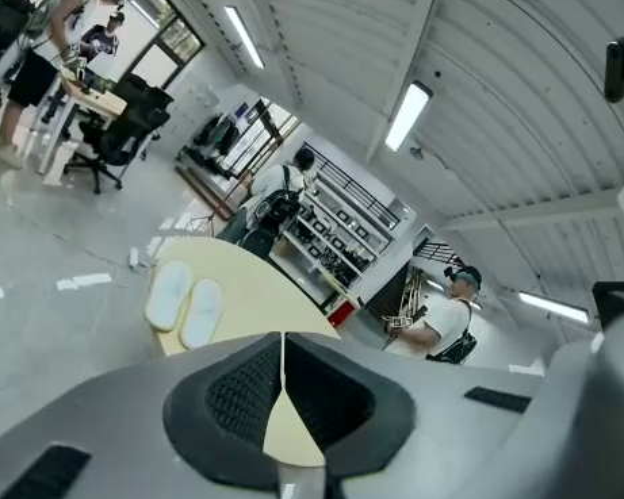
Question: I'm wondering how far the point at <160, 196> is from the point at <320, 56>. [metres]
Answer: 3.049 metres

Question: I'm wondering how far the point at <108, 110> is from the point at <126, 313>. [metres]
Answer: 1.714 metres

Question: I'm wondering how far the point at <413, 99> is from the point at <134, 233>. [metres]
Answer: 2.858 metres

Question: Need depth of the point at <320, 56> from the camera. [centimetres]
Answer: 217.6 centimetres

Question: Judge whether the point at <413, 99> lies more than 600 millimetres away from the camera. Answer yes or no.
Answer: yes

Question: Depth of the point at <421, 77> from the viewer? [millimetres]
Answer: 1566 millimetres

